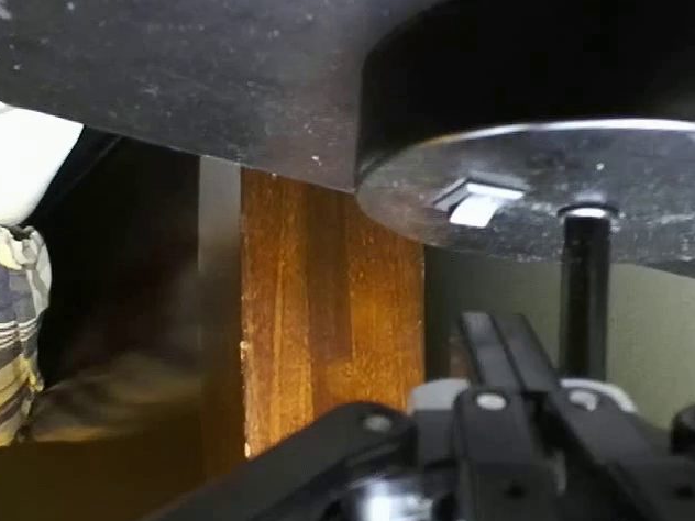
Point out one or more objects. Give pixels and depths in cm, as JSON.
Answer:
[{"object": "small white switch", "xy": [481, 207], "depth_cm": 20.3}]

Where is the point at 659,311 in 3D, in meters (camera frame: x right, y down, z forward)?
(0.213, 0.035, 0.554)

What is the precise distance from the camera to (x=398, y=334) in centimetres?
45.2

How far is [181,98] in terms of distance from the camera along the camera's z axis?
0.231 meters

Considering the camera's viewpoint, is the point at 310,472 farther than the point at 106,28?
No

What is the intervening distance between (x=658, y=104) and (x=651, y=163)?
20 mm

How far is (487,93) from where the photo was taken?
16.1 cm

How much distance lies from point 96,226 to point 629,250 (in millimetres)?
601

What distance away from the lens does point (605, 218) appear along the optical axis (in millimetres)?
201

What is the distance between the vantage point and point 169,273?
2.353 ft

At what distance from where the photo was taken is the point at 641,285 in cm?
56.1

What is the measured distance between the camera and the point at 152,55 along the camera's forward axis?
20.4cm

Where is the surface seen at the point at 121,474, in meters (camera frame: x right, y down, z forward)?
(-0.284, 0.269, 1.006)

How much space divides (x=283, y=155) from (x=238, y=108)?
4.1 cm

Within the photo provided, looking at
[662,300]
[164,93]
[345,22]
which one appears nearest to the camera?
[345,22]

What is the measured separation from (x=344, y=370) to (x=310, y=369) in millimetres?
21

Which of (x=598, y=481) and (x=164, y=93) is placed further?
(x=164, y=93)

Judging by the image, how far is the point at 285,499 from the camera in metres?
0.101
